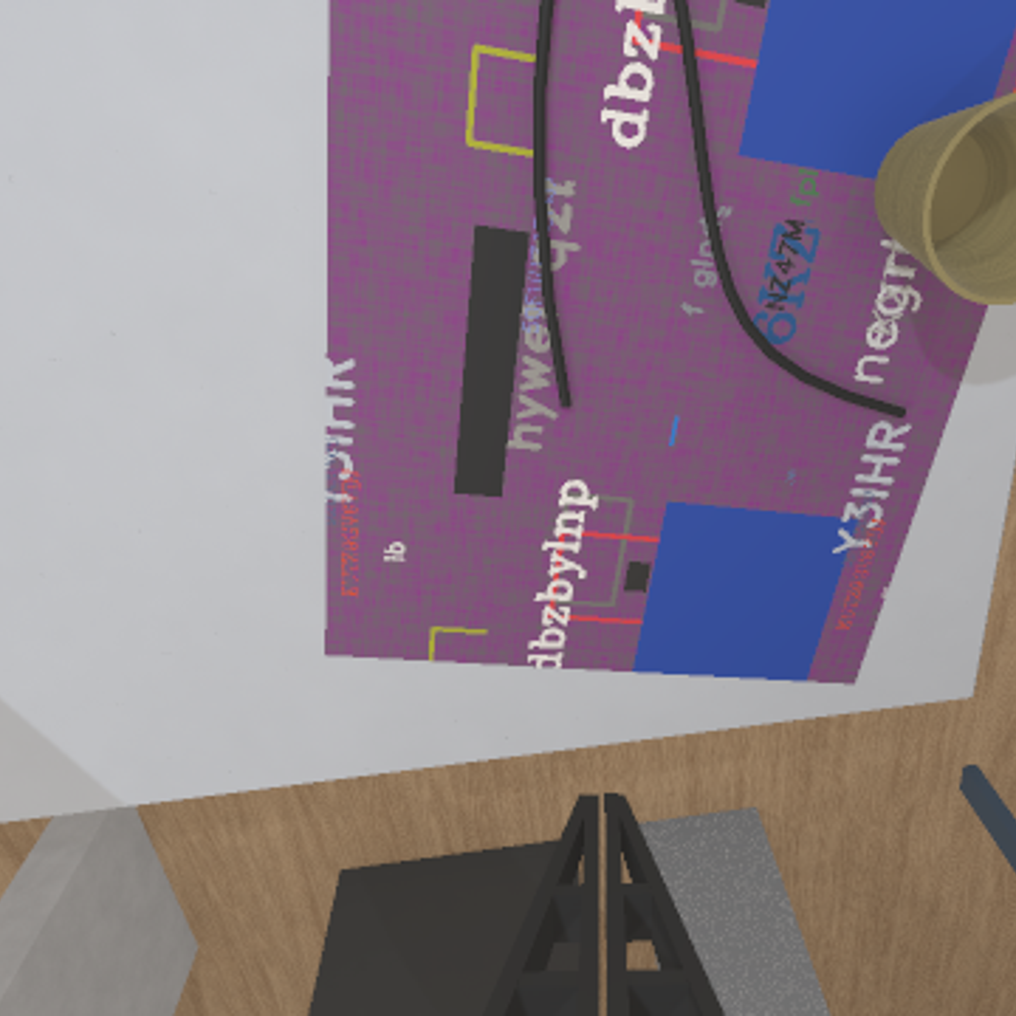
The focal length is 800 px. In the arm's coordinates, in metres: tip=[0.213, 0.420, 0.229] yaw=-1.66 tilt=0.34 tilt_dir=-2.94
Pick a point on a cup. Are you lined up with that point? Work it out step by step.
Cup: at (1003, 193)
Where the gripper would land: (540, 350)
Gap right in the image ≈ 0.226 m
Gap up in the image ≈ 0.077 m
Image right, in the arm's axes = (cos(yaw), sin(yaw)) = (cos(-1.66), sin(-1.66)) = (-0.089, -0.996)
Image up, in the arm's axes = (-sin(yaw), cos(yaw)) = (0.996, -0.089)
Move = gap right * image right + gap up * image up = 0.226 * (-0.089, -0.996) + 0.077 * (0.996, -0.089) = (0.057, -0.232) m
New position = tip + move = (0.213, 0.420) + (0.057, -0.232) = (0.270, 0.188) m
Length of the move = sqrt(0.057^2 + (-0.232)^2) = 0.239 m
Lined up (within 0.02 m)? 0.239 >= 0.02, so no
